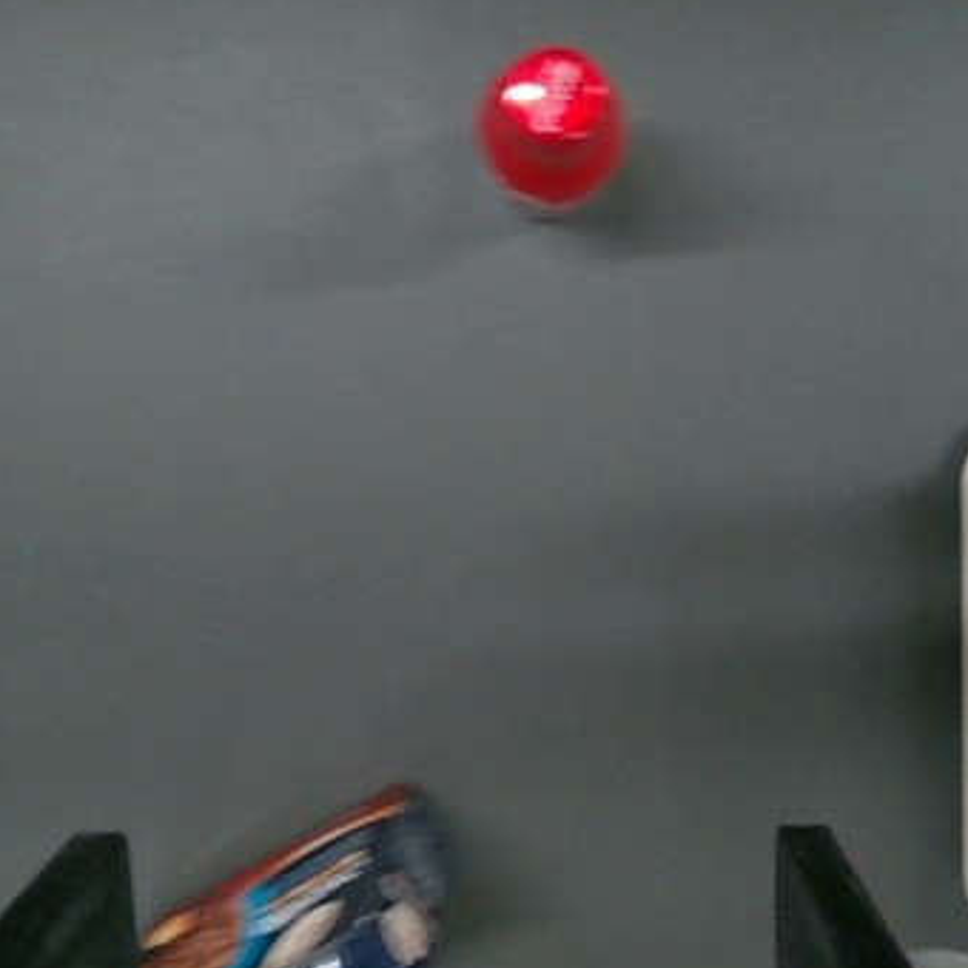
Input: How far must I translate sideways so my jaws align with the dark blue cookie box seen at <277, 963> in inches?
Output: left by 3.7 inches
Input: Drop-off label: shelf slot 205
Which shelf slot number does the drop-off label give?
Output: The label gives shelf slot 205.
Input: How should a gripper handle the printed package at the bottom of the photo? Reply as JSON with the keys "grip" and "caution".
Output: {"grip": "close gently around its sides", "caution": "avoid squeezing hard, as the contents could be crushed"}
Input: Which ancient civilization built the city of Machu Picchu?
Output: The Inca
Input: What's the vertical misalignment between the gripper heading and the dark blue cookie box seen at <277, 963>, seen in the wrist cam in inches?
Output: down by 8.1 inches
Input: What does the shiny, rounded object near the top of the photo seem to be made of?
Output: Smooth, glossy plastic or metal
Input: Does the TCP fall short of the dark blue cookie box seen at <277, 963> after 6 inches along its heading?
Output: yes
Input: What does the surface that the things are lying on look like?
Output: A plain, dull grey surface
